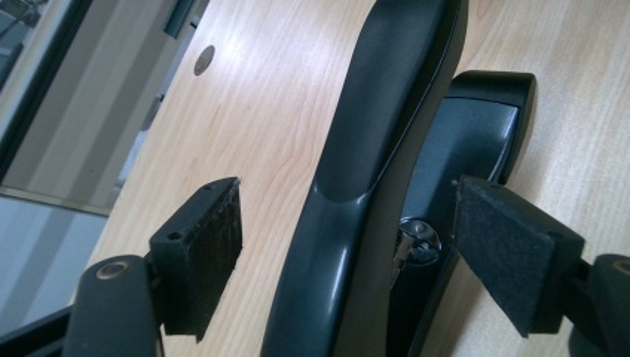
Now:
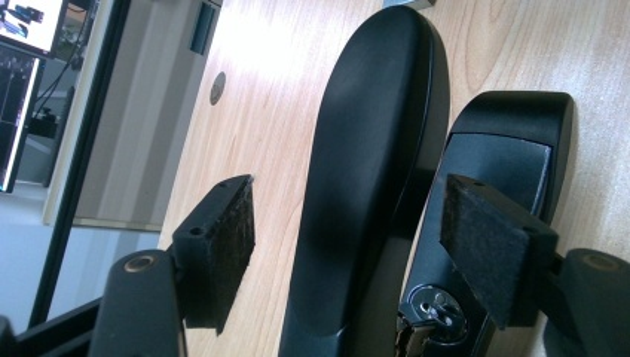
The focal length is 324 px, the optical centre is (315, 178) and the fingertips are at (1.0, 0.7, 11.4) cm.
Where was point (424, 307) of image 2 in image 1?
[406, 233]
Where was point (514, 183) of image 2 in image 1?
[489, 135]
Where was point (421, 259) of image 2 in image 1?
[406, 198]
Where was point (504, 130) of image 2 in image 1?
[484, 95]
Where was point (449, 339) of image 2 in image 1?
[423, 261]
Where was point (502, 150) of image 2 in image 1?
[481, 111]
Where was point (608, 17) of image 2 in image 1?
[565, 22]
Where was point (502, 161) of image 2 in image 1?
[481, 118]
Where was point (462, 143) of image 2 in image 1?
[449, 105]
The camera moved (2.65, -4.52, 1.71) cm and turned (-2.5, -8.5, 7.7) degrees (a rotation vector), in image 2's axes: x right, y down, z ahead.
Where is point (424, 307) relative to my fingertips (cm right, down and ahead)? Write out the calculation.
Same point in image 1: (406, 233)
Lens distortion: small
With the camera's turn undone = (406, 233) rotated by (2.5, 8.5, -7.7) degrees = (466, 205)
Parallax in y = 205 - 307 = -102 px
Pixels from centre = 205 - 178 = 27 px
Depth = (focal length × move down - pixels from centre × move ahead) / parallax = (324 × (-4.52) - 27 × 1.71) / (-102) = (-1464.48 - 46.17) / (-102) = -1510.65 / (-102) = 14.8 cm
Right of the camera = (x - centre x) × depth / focal length = (424 - 315) × 14.8 / 324 = 5.0 cm
Down from the camera = (y - centre y) × depth / focal length = (307 - 178) × 14.8 / 324 = 5.9 cm
From the fingertips = (right, down, depth) - fingertips = (5.0, 5.9, 14.8) - (1.0, 0.7, 11.4) = (4.0, 5.2, 3.4) cm
Between the fingers? no
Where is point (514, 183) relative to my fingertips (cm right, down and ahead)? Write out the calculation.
Same point in image 1: (489, 135)
Lens distortion: small
With the camera's turn undone = (489, 135) rotated by (2.5, 8.5, -7.7) degrees = (549, 87)
Parallax in y = 87 - 183 = -96 px
Pixels from centre = 87 - 178 = -91 px
Depth = (focal length × move down - pixels from centre × move ahead) / parallax = (324 × (-4.52) - (-91) × 1.71) / (-96) = (-1464.48 - (-155.61)) / (-96) = -1308.87 / (-96) = 13.6 cm
Right of the camera = (x - centre x) × depth / focal length = (514 - 315) × 13.6 / 324 = 8.4 cm
Down from the camera = (y - centre y) × depth / focal length = (183 - 178) × 13.6 / 324 = 0.2 cm
From the fingertips = (right, down, depth) - fingertips = (8.4, 0.2, 13.6) - (1.0, 0.7, 11.4) = (7.4, -0.5, 2.2) cm
Between the fingers? no
